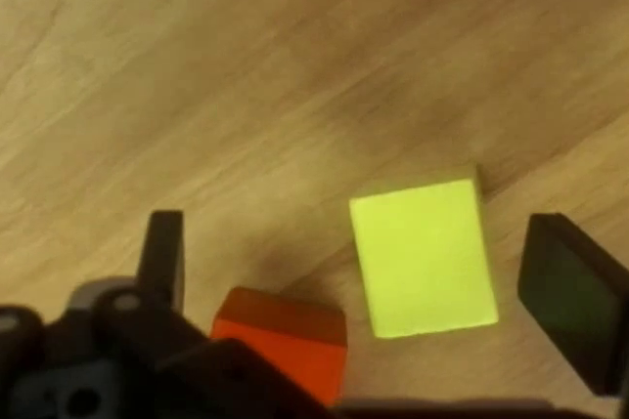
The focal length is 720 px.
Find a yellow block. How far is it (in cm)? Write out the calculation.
Pixel: (425, 258)
Edges: (358, 265), (484, 245)
Apparent size = √((484 − 358)² + (265 − 245)²) = 128 px
Real size ≈ 2.9 cm
Depth = focal length × real size ÷ apparent size = 720 × 2.9 ÷ 128 = 16.3 cm
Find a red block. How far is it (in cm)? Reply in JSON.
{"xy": [293, 354], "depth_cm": 17.0}
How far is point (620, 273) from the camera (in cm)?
13.1
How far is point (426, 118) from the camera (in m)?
0.189
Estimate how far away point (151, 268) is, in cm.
13.2
